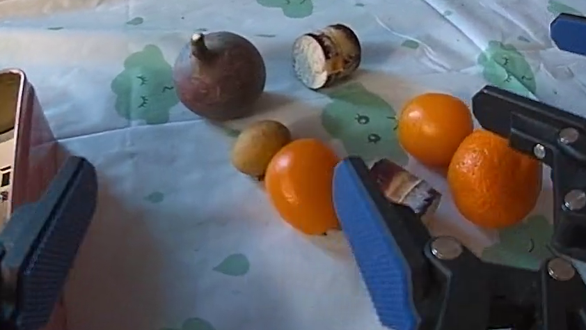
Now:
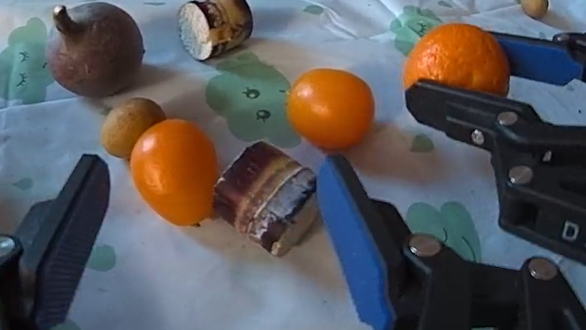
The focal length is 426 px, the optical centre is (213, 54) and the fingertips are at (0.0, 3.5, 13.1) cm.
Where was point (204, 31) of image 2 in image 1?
[320, 62]
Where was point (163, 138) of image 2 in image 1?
[296, 156]
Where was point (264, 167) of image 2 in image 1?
[390, 180]
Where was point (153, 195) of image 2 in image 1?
[287, 207]
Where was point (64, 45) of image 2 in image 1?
[197, 70]
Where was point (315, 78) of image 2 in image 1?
[423, 102]
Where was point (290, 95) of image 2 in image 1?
[400, 118]
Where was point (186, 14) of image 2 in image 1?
[301, 45]
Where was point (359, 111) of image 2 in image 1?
[462, 131]
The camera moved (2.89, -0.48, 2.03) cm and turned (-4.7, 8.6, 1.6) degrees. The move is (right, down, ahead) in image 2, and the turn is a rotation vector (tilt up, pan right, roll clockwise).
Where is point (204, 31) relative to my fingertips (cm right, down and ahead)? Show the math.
Same point in image 1: (320, 62)
Lens distortion: small
Corrected for the turn = (320, 62) rotated by (4.7, -8.6, -1.6) degrees = (254, 25)
Shift in x = 254 - 204 = 50 px
Pixels from centre = 254 - 213 = 41 px
Depth = (focal length × move right - pixels from centre × move ahead) / shift = (426 × 2.89 - 41 × 2.03) / 50 = (1231.14 - 83.23) / 50 = 1147.91 / 50 = 23.0 cm
Right of the camera = (x - centre x) × depth / focal length = (204 - 213) × 23.0 / 426 = -0.5 cm
Down from the camera = (y - centre y) × depth / focal length = (31 - 54) × 23.0 / 426 = -1.2 cm
Offset = (right, down, depth) - fingertips = (-0.5, -1.2, 23.0) - (0.0, 3.5, 13.1) = (-0.5, -4.7, 9.9) cm
Between the fingers? no
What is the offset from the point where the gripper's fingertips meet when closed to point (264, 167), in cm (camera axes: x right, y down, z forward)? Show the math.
Same point in image 1: (390, 180)
Lens distortion: too large to triangulate
Estimated depth ≈ 14.1 cm
Right of the camera ≈ 1.7 cm
Down from the camera ≈ 3.9 cm
Offset = (right, down, depth) - fingertips = (1.7, 3.9, 14.1) - (0.0, 3.5, 13.1) = (1.7, 0.4, 1.0) cm
Between the fingers? maybe
